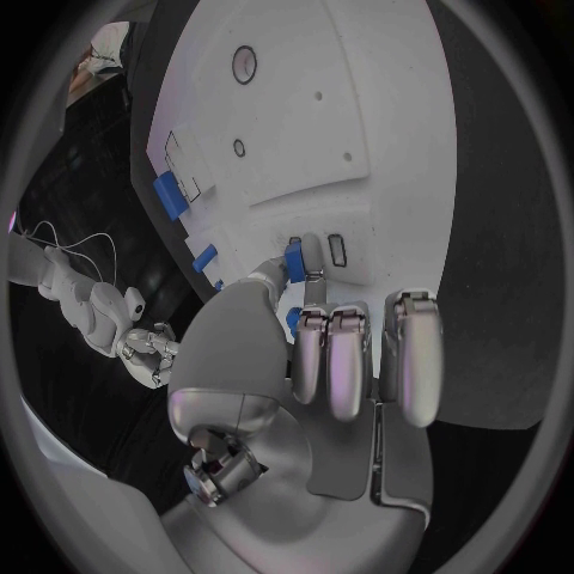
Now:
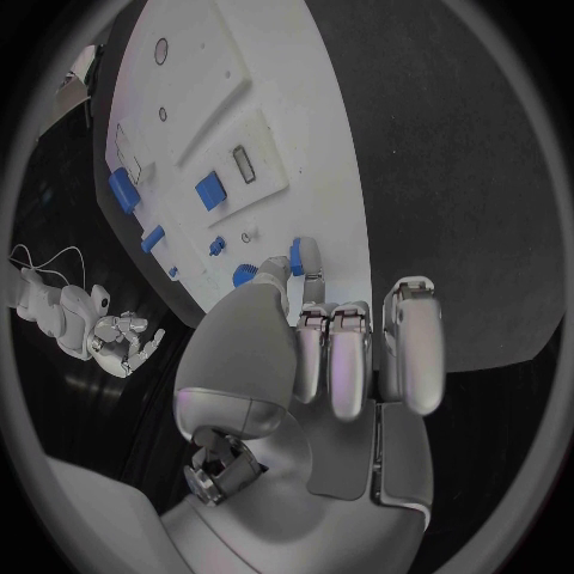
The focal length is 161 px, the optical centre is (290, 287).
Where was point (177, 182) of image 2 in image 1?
[243, 217]
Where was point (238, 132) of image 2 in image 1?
[341, 221]
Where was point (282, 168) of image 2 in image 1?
[373, 266]
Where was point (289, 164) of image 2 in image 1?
[380, 265]
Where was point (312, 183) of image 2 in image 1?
[394, 286]
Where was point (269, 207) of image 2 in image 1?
[347, 284]
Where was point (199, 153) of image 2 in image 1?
[280, 207]
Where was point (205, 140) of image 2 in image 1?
[291, 200]
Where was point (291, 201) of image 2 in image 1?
[369, 289]
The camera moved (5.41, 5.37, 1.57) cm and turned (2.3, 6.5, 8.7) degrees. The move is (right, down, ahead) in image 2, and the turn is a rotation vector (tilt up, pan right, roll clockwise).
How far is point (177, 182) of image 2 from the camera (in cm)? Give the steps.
Match in image 1: (243, 217)
Lens distortion: too large to triangulate
Depth by eye: about 14.6 cm
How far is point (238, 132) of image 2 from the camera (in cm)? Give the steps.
Match in image 1: (341, 221)
Lens distortion: too large to triangulate
Depth by eye: about 9.2 cm
